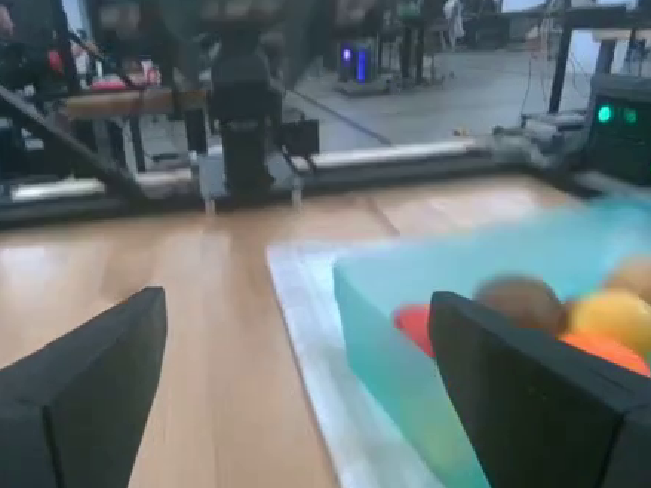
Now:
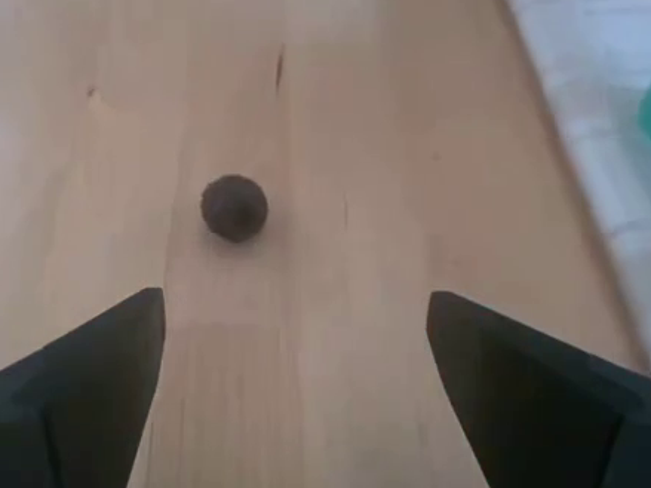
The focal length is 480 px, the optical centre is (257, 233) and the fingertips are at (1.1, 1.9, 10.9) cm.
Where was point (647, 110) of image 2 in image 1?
[349, 356]
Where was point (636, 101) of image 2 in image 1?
[342, 352]
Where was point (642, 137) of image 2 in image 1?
[350, 372]
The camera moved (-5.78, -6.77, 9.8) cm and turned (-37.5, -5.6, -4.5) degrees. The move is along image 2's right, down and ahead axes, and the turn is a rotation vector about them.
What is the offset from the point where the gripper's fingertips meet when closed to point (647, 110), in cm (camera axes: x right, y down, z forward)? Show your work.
Match in image 1: (349, 356)
Lens distortion: small
Corrected for the turn = (349, 356) rotated by (37.5, 5.6, 4.5) degrees = (409, 37)
Parallax in x = 409 − 647 = -238 px
Pixels from centre = 409 − 257 = 152 px
Depth = (focal length × move right − pixels from centre × move ahead) / parallax = (480 × (-5.78) − 152 × 9.8) / (-238) = (-2774.4 − 1489.6) / (-238) = -4264 / (-238) = 17.9 cm
Right of the camera ≈ 14.8 cm
Down from the camera ≈ -4.7 cm
Offset = (right, down, depth) − fingertips = (14.8, -4.7, 17.9) − (1.1, 1.9, 10.9) = (13.7, -6.6, 7.0) cm
If I closed now, would that point be between the fingertips? no
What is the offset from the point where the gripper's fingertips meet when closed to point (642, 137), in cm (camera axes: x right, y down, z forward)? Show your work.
Match in image 1: (350, 372)
Lens distortion: small
Corrected for the turn = (350, 372) rotated by (37.5, 5.6, 4.5) degrees = (406, 55)
Parallax in x = 406 − 642 = -236 px
Pixels from centre = 406 − 257 = 149 px
Depth = (focal length × move right − pixels from centre × move ahead) / parallax = (480 × (-5.78) − 149 × 9.8) / (-236) = (-2774.4 − 1460.2) / (-236) = -4234.6 / (-236) = 17.9 cm
Right of the camera ≈ 14.6 cm
Down from the camera ≈ -3.7 cm
Offset = (right, down, depth) − fingertips = (14.6, -3.7, 17.9) − (1.1, 1.9, 10.9) = (13.5, -5.6, 7.0) cm
If I closed now, would that point be between the fingertips? no
